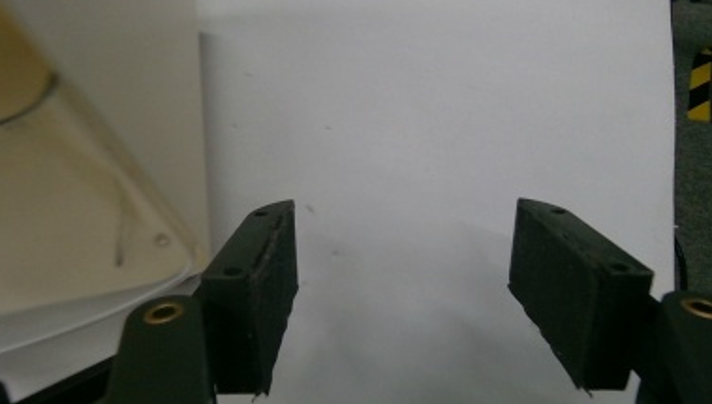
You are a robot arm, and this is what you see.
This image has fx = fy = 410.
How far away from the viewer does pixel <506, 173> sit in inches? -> 5.9 inches
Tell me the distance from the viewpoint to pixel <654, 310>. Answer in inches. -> 2.6 inches
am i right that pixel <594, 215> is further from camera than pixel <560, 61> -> no
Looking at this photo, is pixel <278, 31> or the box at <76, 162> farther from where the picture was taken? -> pixel <278, 31>
